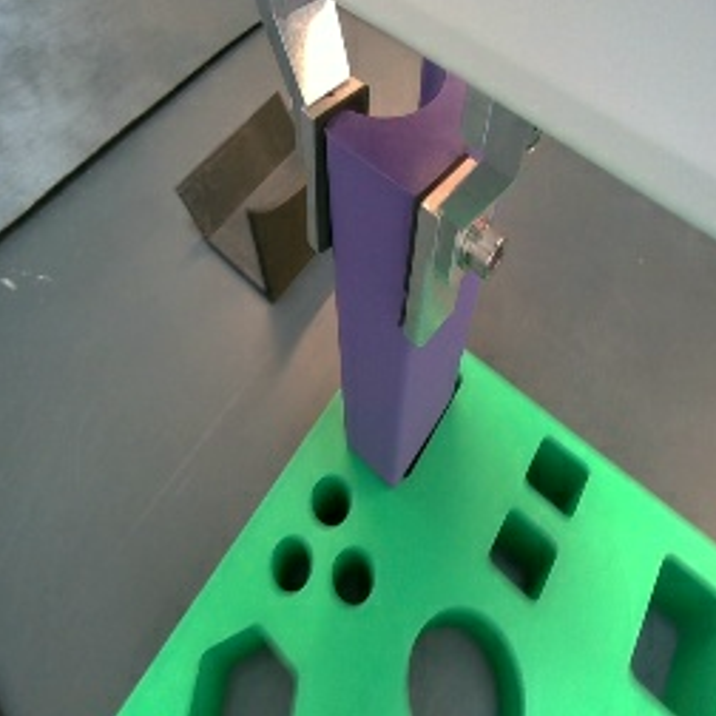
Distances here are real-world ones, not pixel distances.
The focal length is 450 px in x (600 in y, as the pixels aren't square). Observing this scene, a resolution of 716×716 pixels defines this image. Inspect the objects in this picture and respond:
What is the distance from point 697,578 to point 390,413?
168mm

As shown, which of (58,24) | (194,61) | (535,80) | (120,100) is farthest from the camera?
(194,61)

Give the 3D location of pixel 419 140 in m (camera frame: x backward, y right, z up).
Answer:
(-0.129, 0.018, 0.047)

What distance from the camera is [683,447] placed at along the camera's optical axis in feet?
0.980

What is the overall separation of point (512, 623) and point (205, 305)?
27.5 cm

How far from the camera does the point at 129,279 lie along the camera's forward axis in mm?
371

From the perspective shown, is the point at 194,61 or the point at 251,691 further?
the point at 194,61

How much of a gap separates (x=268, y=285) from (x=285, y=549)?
0.532ft

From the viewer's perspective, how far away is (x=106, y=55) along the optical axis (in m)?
0.423

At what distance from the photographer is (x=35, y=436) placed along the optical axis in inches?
12.40

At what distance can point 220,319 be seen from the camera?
1.152 feet

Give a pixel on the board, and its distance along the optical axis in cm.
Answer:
[421,603], 21.8 cm

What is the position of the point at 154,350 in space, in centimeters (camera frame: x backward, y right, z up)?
(-34.2, -15.8, 0.4)

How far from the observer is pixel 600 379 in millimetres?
321

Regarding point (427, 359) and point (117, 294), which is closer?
point (427, 359)

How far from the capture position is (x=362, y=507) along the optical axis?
238 mm

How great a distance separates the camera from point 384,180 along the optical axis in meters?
0.119

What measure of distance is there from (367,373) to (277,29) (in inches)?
3.97
